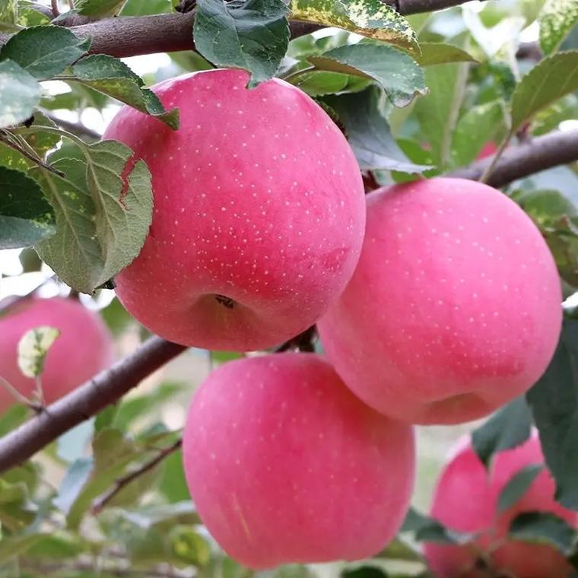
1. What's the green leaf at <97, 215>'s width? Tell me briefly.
The true width of the green leaf at <97, 215> is 3.0 centimetres.
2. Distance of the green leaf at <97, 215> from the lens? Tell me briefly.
The depth of the green leaf at <97, 215> is 42.3 centimetres.
